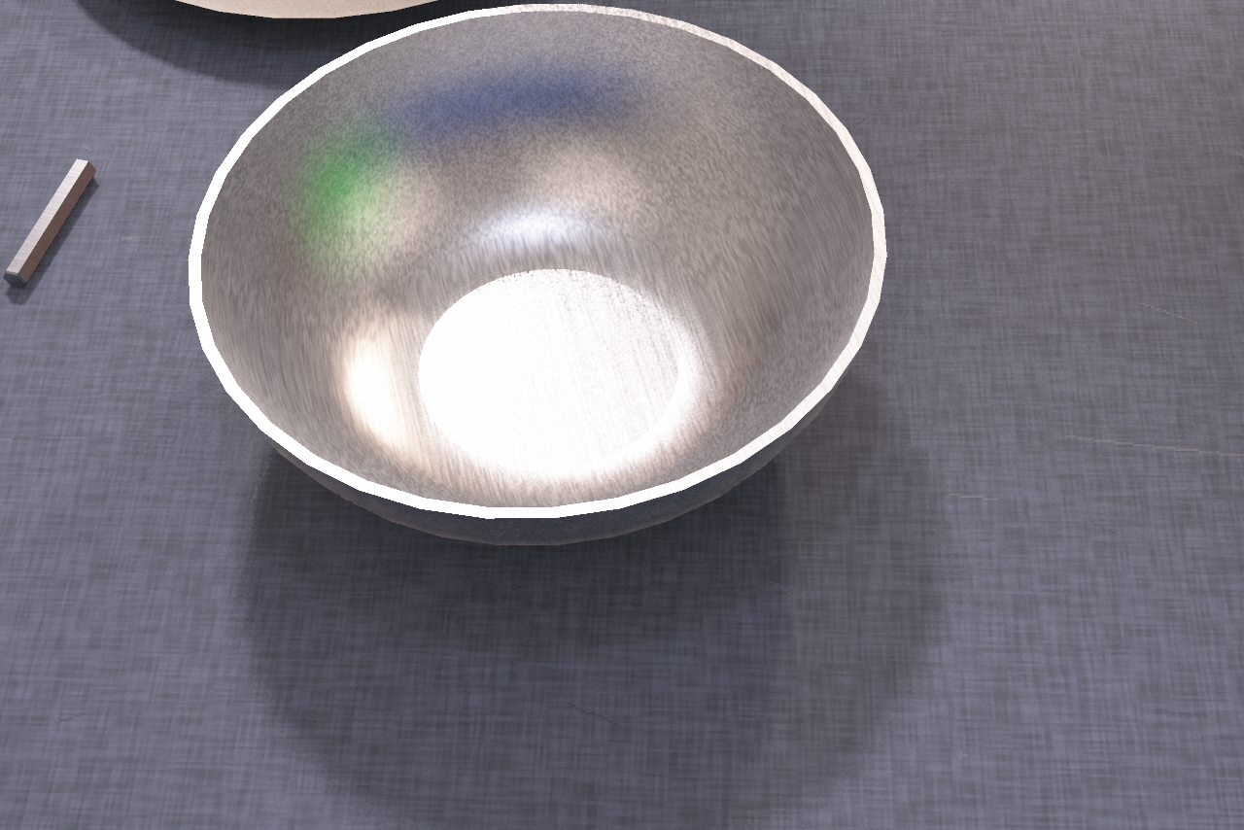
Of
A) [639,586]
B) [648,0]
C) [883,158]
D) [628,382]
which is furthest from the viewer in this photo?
[648,0]

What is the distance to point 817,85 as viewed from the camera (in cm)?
63.2

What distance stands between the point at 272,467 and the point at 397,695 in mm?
78

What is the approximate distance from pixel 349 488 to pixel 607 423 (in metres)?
0.092

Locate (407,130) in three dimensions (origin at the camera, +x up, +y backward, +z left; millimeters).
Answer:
(78, -581, 59)

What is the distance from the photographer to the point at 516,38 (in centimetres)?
57.9

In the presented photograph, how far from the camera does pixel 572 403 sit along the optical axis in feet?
1.820

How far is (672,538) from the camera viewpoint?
1.746ft

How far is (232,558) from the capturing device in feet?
1.747

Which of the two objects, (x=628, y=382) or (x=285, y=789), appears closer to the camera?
(x=285, y=789)

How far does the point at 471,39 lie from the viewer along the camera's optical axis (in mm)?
577

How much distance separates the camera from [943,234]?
0.593 metres

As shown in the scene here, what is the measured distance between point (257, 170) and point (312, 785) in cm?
16.3

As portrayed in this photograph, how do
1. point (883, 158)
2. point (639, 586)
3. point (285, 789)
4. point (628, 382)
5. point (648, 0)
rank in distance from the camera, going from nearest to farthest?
point (285, 789)
point (639, 586)
point (628, 382)
point (883, 158)
point (648, 0)

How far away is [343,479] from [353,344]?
9.1 cm

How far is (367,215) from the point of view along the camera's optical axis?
577 millimetres

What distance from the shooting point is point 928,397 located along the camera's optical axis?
55.8 cm

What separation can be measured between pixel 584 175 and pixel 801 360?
0.093 meters

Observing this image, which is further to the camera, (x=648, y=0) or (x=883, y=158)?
(x=648, y=0)

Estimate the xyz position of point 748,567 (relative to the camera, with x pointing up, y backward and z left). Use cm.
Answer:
(-3.8, -52.6, -3.2)

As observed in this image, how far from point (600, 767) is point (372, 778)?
0.053m

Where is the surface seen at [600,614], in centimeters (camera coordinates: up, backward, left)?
(-4.9, -51.9, 0.5)
